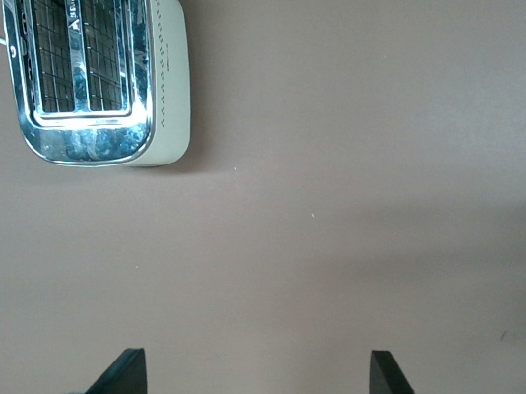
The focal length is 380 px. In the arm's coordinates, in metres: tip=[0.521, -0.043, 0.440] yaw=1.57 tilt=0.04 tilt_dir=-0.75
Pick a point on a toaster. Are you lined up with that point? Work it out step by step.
Toaster: pixel (98, 56)
Spot straight below the gripper: (283, 235)
Offset right in the picture: about -0.200 m
Offset up in the picture: about 0.227 m
Picture right, in the arm's axes = (cos(yaw), sin(yaw)) = (cos(1.57), sin(1.57)) = (0.001, 1.000)
Picture up, in the arm's axes = (-sin(yaw), cos(yaw)) = (-1.000, 0.001)
Move = offset right * picture right + offset up * picture up = -0.200 * (0.001, 1.000) + 0.227 * (-1.000, 0.001) = (-0.227, -0.200) m
New position = tip + move = (0.521, -0.043) + (-0.227, -0.200) = (0.294, -0.243) m
Length of the move = sqrt((-0.227)^2 + (-0.200)^2) = 0.303 m
Lined up (within 0.02 m)? 0.303 >= 0.02, so no
